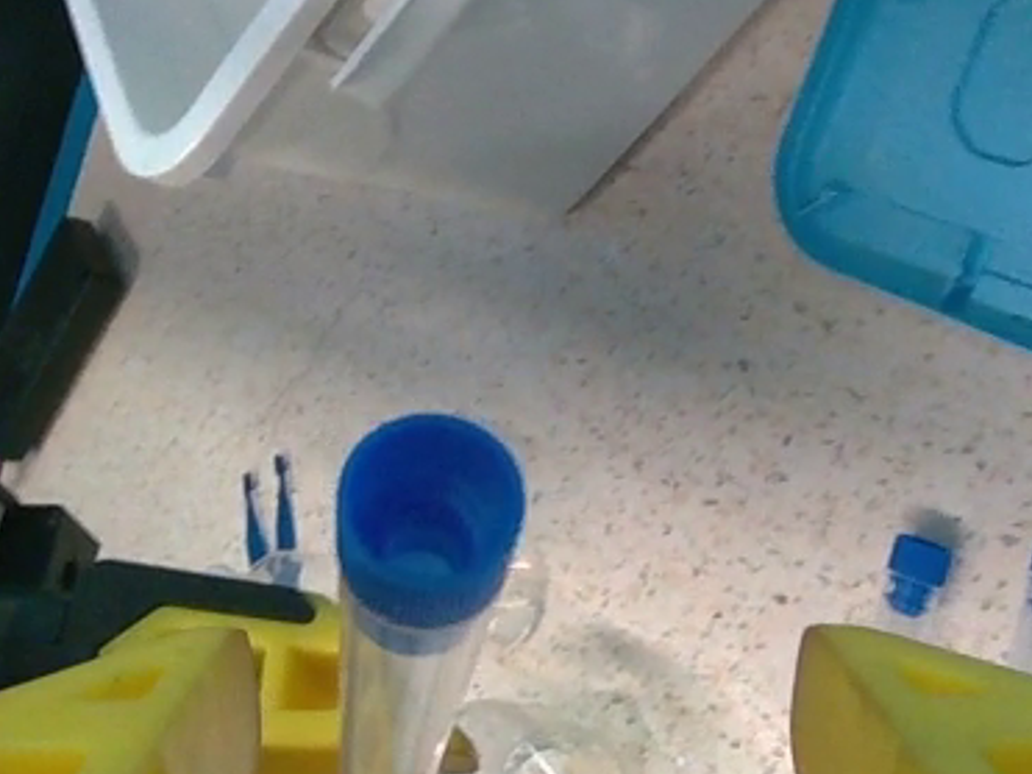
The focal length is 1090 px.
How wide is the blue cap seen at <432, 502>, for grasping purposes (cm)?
1.5 cm
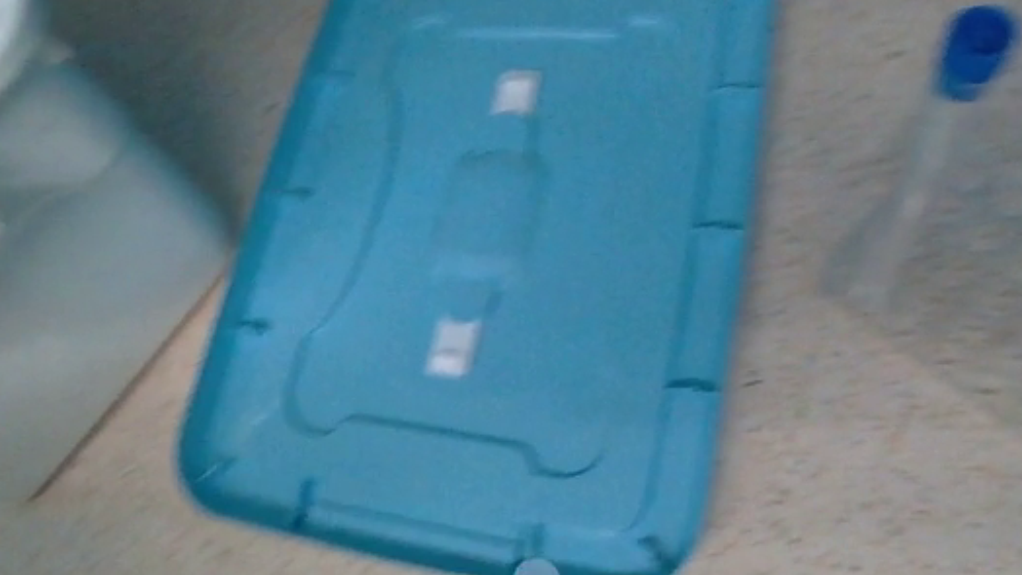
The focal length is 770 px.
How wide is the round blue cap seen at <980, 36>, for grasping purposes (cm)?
1.4 cm
